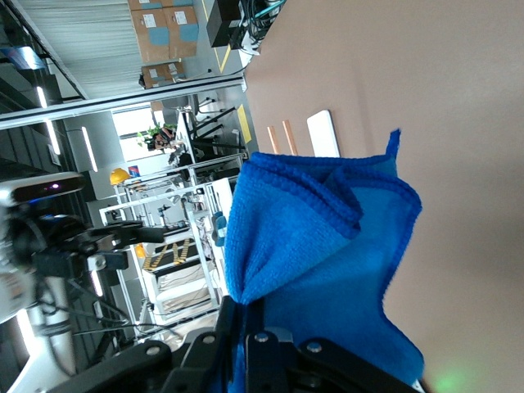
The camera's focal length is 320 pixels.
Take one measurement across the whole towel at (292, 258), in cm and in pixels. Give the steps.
True size ≈ 8.6 cm
Endpoints: (226, 259), (401, 257)
Apparent size = √((401 - 226)² + (259 - 257)²) = 175 px
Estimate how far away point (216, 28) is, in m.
1.091
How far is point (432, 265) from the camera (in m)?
0.582
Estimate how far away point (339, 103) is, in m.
0.732
